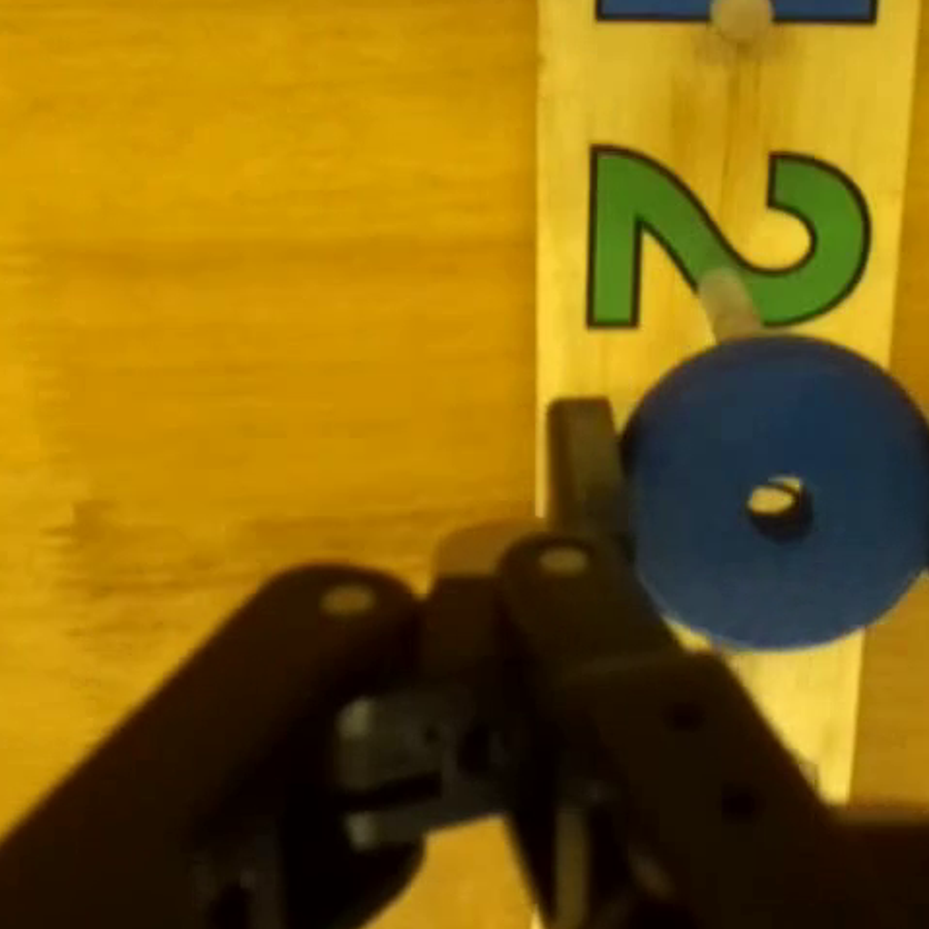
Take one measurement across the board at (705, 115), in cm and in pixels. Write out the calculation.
Real span: about 5.5 cm
Opposite edges: (538, 114), (908, 117)
Apparent span = sqrt((908 - 538)^2 + (117 - 114)^2) = 370 px
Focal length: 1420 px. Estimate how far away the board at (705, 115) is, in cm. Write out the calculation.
Depth = focal length * real span / apparent span = 1420 * 5.5 / 370 = 21.1 cm
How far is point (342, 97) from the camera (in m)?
0.214
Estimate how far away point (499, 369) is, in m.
0.227
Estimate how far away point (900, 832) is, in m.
0.094
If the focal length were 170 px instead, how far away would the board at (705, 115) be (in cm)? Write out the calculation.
Depth = focal length * real span / apparent span = 170 * 5.5 / 370 = 2.5 cm
